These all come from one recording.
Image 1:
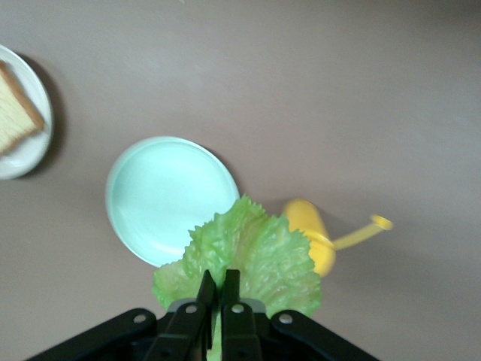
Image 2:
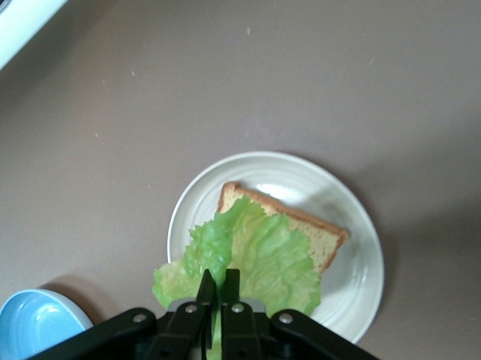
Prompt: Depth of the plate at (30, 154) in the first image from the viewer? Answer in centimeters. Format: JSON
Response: {"estimate_cm": 45.2}

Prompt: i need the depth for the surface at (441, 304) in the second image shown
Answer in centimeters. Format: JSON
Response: {"estimate_cm": 23.5}

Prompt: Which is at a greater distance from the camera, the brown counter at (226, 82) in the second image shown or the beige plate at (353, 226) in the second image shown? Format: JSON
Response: {"estimate": "brown counter"}

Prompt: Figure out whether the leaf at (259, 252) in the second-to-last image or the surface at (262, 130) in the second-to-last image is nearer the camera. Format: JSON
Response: {"estimate": "leaf at (259, 252) in the second-to-last image"}

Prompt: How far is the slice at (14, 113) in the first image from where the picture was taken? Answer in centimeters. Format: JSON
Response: {"estimate_cm": 42.7}

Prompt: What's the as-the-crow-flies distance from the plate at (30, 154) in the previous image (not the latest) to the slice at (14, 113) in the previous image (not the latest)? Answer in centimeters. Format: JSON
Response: {"estimate_cm": 6.4}

